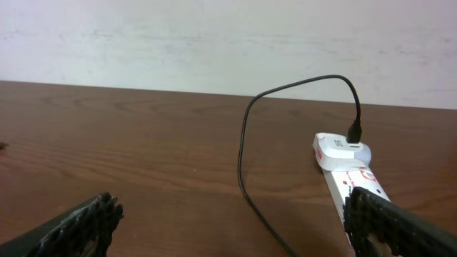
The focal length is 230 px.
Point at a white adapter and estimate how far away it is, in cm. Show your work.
Position in the image: (343, 158)
Endpoints: (325, 180), (369, 162)
Apparent span = √((369 - 325)² + (180 - 162)²) = 48 px
True span ≈ 6.6 cm
Depth = focal length × true span / apparent span = 230 × 6.6 / 48 = 31.6 cm
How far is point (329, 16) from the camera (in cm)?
50.4
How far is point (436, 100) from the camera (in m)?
0.564
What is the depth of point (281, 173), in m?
0.360
